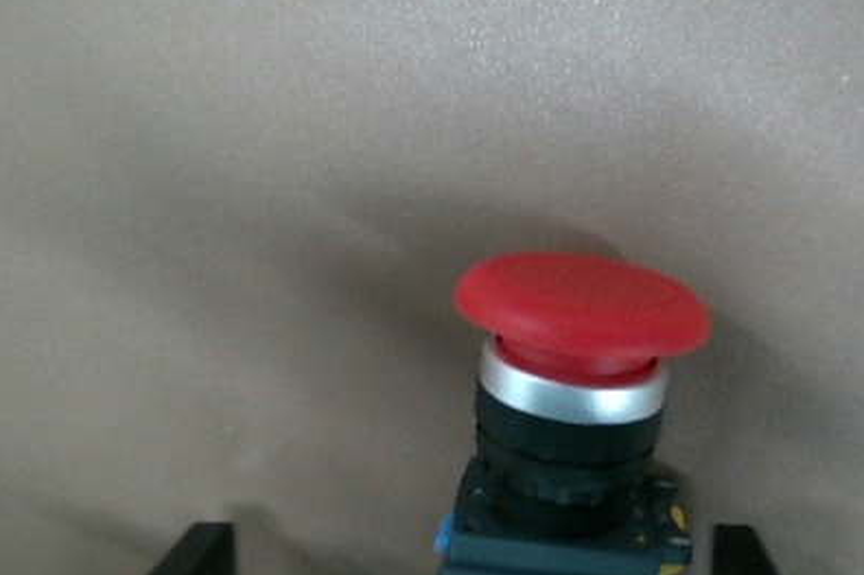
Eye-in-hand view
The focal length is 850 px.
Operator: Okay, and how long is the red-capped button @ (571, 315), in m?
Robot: 0.037 m
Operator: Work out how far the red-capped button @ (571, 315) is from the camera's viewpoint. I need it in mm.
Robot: 121 mm
